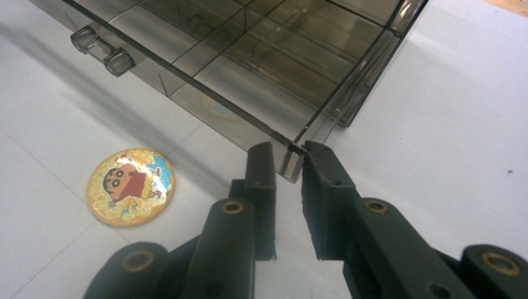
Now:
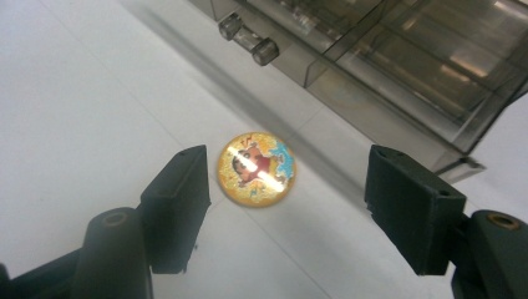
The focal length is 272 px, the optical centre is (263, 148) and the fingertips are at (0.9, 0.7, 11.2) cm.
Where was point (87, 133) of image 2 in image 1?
out of view
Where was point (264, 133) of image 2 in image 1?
[141, 149]
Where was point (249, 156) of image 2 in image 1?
[122, 173]
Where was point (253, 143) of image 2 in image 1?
[128, 160]
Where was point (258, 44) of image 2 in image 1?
[109, 55]
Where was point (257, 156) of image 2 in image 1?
[131, 172]
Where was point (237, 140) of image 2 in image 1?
[111, 158]
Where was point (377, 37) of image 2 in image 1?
[255, 49]
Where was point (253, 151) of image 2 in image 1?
[127, 167]
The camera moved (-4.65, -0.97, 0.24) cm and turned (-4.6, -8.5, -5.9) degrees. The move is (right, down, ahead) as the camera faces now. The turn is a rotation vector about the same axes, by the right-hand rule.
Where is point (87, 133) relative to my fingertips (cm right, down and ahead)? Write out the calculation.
Match in image 1: out of view, so can't triangulate
Depth ≈ 16.4 cm
Right of the camera = (x - centre x) * depth / focal length = (87 - 263) * 16.4 / 272 = -10.6 cm
Down from the camera = (y - centre y) * depth / focal length = (133 - 148) * 16.4 / 272 = -0.9 cm
From the fingertips = (right, down, depth) - fingertips = (-10.6, -0.9, 16.4) - (0.9, 0.7, 11.2) = (-11.5, -1.6, 5.2) cm
Would the fingertips close on that exact spot? no
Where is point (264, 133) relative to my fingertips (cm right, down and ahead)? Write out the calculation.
Match in image 1: (141, 149)
Lens distortion: small
Without the rotation = (141, 149) rotated by (4.6, 8.5, 5.9) degrees = (188, 118)
Parallax in x = 188 - 264 = -76 px
Pixels from centre = 188 - 263 = -75 px
Depth = (focal length * move right - pixels from centre * move ahead) / parallax = (272 * (-4.65) - (-75) * 0.24) / (-76) = (-1264.8 - (-18)) / (-76) = -1246.8 / (-76) = 16.4 cm
Right of the camera = (x - centre x) * depth / focal length = (264 - 263) * 16.4 / 272 = 0.1 cm
Down from the camera = (y - centre y) * depth / focal length = (133 - 148) * 16.4 / 272 = -0.9 cm
From the fingertips = (right, down, depth) - fingertips = (0.1, -0.9, 16.4) - (0.9, 0.7, 11.2) = (-0.8, -1.6, 5.2) cm
Would the fingertips close on that exact spot? no
